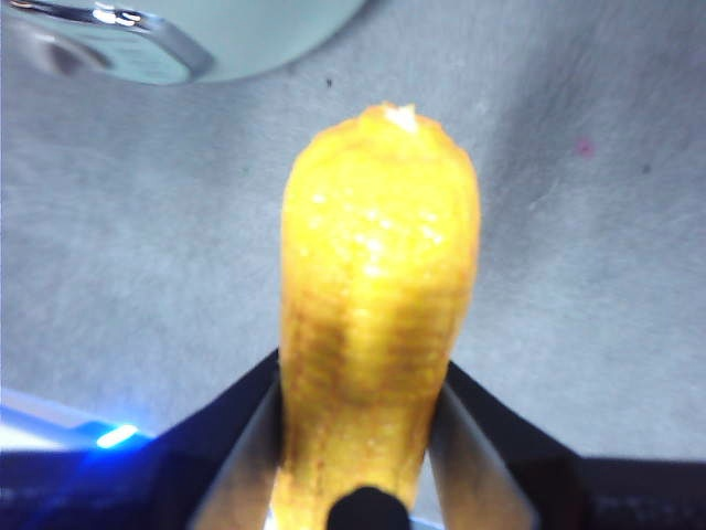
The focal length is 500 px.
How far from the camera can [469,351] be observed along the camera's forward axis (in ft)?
1.048

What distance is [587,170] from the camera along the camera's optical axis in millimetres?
304

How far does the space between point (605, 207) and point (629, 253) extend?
1.26 inches

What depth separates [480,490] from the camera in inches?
3.40

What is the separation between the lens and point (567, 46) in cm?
30.0

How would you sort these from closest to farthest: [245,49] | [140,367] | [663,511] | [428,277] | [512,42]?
[663,511] → [428,277] → [245,49] → [512,42] → [140,367]

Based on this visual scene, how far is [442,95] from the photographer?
0.310m

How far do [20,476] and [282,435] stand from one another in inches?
2.16

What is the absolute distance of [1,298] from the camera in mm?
349

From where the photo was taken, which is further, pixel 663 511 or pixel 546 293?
pixel 546 293

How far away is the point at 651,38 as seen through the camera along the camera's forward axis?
0.966ft

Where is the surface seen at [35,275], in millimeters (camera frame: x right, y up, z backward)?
(-225, -8, -345)

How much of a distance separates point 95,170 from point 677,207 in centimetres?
37.2

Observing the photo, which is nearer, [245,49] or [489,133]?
[245,49]

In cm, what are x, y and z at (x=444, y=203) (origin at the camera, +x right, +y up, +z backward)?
(1.5, 1.1, -9.0)

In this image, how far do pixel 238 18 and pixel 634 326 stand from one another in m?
0.281

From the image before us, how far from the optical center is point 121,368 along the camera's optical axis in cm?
34.3

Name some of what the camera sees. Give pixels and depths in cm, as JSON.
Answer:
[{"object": "corn", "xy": [377, 299], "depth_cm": 9.0}]
